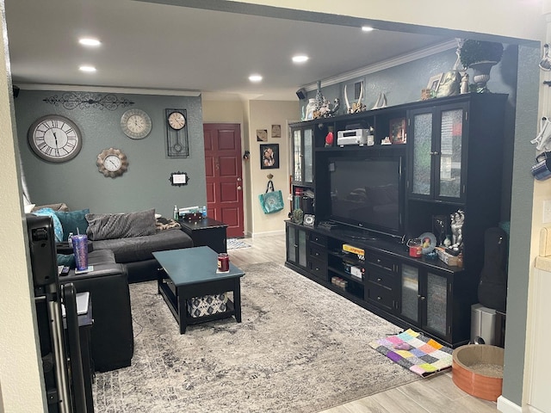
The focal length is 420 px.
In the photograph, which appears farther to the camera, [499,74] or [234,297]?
[234,297]

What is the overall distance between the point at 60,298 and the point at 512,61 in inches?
127

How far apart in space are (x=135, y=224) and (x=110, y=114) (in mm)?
1630

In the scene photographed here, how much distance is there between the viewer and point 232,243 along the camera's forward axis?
7223 mm

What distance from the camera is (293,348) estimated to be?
127 inches

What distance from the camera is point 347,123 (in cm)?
459

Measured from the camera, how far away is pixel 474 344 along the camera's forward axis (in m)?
2.84

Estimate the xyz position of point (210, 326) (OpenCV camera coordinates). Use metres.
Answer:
(-0.57, 1.06, 3.68)

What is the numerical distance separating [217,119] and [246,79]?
225 cm

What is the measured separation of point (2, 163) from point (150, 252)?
13.5 feet

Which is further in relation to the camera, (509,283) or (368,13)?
(509,283)

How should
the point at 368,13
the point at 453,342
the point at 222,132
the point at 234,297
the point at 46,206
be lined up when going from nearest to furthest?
the point at 368,13
the point at 453,342
the point at 234,297
the point at 46,206
the point at 222,132

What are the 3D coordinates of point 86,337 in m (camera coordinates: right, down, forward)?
(-1.04, 0.72, 2.29)

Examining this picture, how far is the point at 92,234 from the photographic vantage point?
5.17 metres

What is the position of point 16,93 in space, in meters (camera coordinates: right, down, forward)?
(-3.23, -1.41, 5.20)

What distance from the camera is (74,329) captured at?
1.30m

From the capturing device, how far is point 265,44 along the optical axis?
3.53 m

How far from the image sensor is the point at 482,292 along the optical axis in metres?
2.96

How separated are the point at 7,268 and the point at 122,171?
5.07m

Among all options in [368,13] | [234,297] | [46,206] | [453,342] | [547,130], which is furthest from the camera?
[46,206]

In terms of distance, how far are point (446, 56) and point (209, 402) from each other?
10.7 ft

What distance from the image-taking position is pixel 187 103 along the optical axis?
20.3 ft

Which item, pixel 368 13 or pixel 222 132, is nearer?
pixel 368 13
